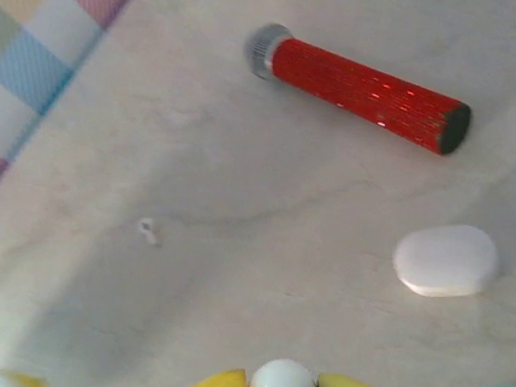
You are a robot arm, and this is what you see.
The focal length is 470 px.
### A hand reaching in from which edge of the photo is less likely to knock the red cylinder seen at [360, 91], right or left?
left

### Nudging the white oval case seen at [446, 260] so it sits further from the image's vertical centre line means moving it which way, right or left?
right

